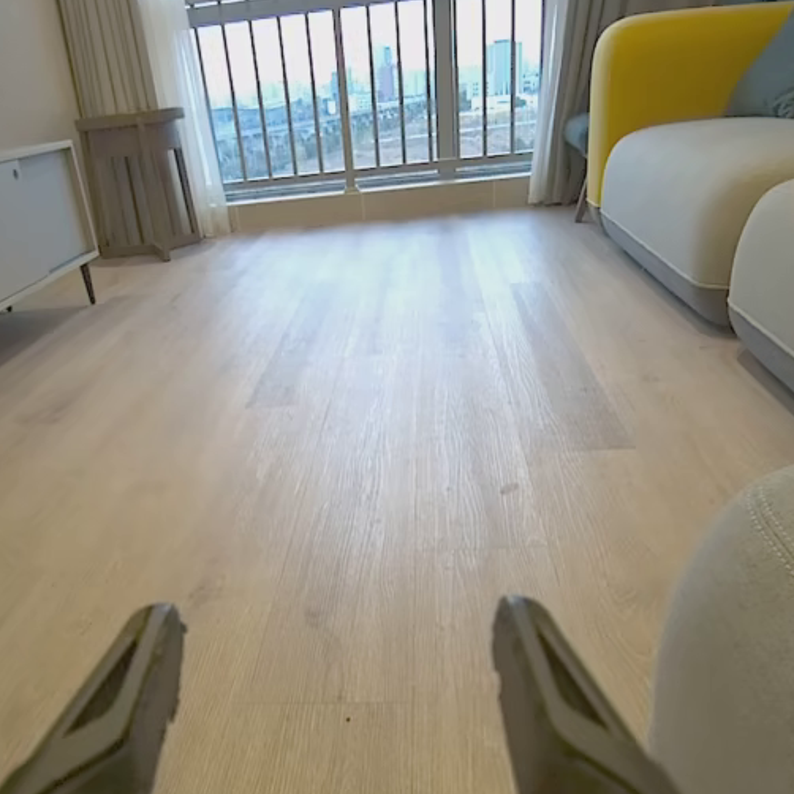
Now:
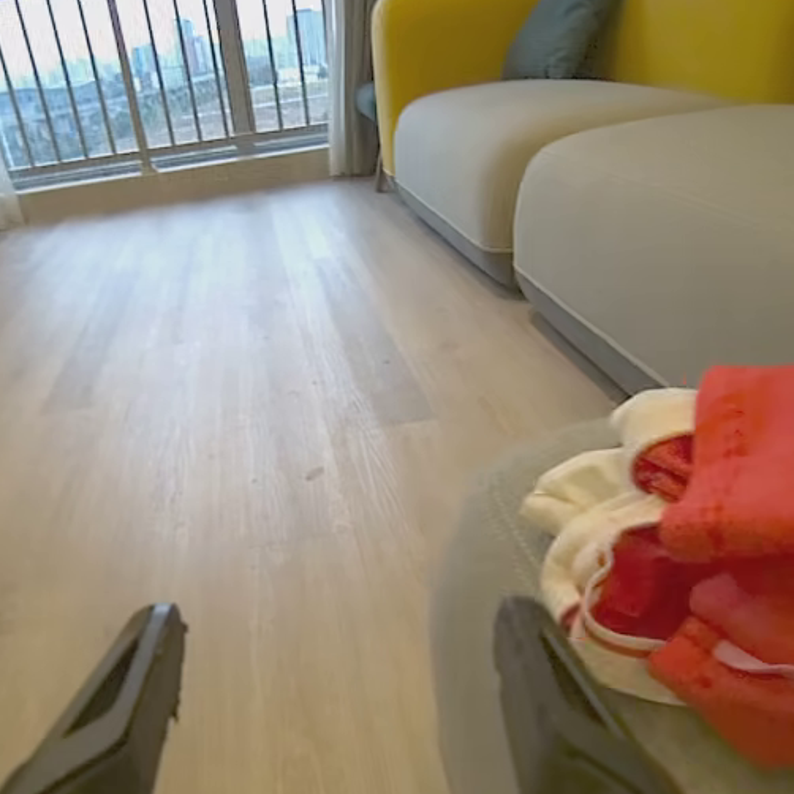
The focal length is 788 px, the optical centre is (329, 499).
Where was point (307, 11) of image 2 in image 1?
[512, 43]
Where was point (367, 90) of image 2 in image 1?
[579, 122]
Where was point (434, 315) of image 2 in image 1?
[634, 348]
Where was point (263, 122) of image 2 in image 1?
[467, 148]
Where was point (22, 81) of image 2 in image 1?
[246, 100]
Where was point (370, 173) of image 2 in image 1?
[571, 202]
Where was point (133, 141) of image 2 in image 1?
[341, 161]
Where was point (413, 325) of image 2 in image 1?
[612, 355]
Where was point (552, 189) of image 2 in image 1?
[782, 228]
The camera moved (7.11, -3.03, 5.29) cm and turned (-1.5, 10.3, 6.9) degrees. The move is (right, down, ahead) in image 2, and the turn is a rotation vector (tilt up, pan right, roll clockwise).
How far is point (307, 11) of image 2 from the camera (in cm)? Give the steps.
Match in image 1: (512, 43)
Lens distortion: small
Corrected for the turn = (512, 43) rotated by (1.5, -10.3, -6.9) degrees = (313, 14)
Shift in x = 313 - 307 = 6 px, too small to triangulate
Depth by eye ~ 362.9 cm
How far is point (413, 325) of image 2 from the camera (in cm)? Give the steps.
Match in image 1: (612, 355)
Lens distortion: small
Corrected for the turn = (612, 355) rotated by (1.5, -10.3, -6.9) degrees = (442, 317)
Shift in x = 442 - 413 = 29 px
Pixels from centre = 442 - 329 = 113 px
Depth = (focal length * move right - pixels from centre * move ahead) / shift = (788 * 7.11 - 113 * 5.29) / 29 = (5602.68 - 597.77) / 29 = 5004.91 / 29 = 172.6 cm
